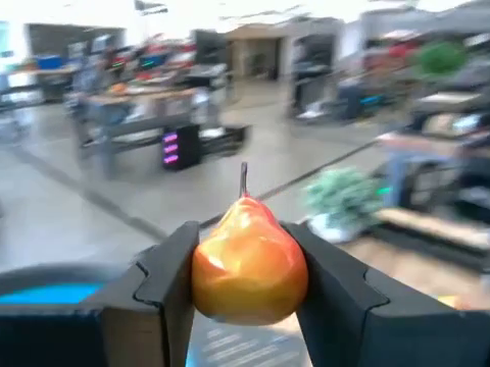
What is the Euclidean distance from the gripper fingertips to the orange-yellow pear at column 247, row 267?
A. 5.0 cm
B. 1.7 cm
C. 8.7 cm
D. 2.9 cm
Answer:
D
